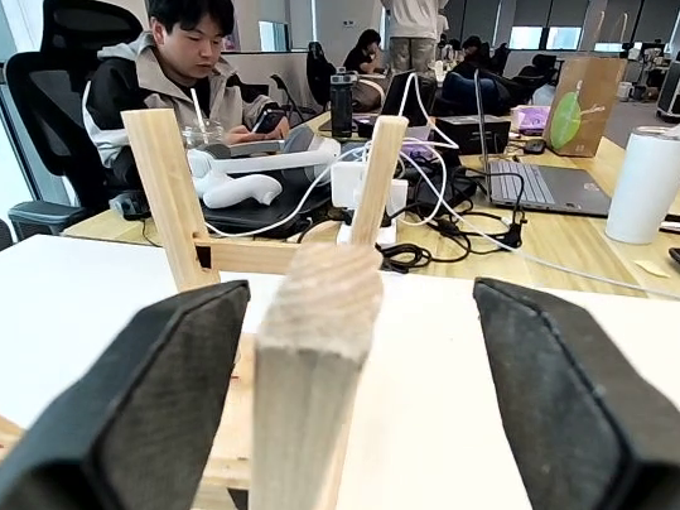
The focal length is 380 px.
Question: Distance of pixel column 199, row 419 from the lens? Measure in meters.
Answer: The depth is 0.078 m.

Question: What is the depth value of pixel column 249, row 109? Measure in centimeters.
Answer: Pixel column 249, row 109 sits about 132.3 cm away.

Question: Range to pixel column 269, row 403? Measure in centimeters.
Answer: Depth: 9.4 cm.

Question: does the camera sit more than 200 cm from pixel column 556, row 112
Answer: no

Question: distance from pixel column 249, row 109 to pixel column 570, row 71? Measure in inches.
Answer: That's roughly 39.7 in.

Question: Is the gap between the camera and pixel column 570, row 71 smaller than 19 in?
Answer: no

